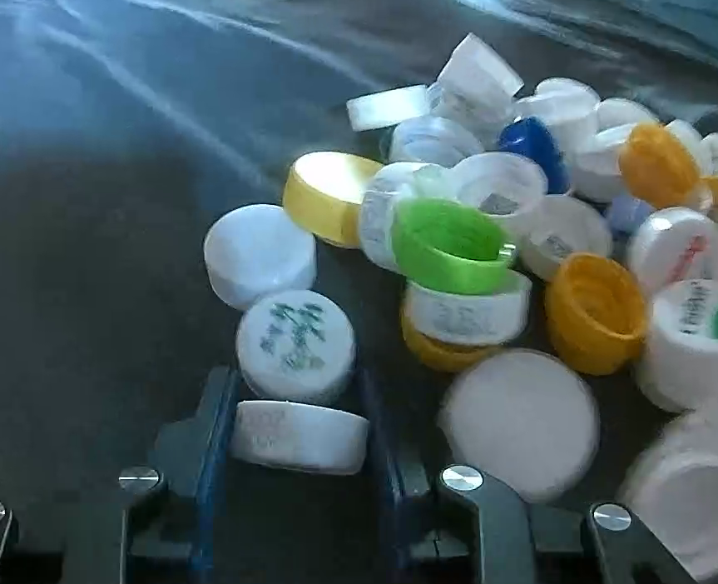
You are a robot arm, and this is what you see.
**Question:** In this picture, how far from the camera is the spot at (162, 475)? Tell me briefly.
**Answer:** Estimated at 3.1 inches.

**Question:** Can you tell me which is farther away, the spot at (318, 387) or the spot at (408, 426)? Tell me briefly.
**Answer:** The spot at (318, 387) sits farther back.

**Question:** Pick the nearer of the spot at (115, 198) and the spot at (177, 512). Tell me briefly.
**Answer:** Pretty sure it's the spot at (177, 512).

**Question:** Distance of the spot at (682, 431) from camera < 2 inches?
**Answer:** no

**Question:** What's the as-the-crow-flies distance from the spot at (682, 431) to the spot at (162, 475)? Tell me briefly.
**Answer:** My estimate is 4.6 inches.

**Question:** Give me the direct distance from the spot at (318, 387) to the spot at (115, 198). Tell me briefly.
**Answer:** About 4.2 inches apart.

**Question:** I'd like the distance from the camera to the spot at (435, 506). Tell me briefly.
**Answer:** Looks like 3.1 inches.

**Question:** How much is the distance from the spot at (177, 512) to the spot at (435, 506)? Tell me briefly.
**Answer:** It's about 1.6 inches.

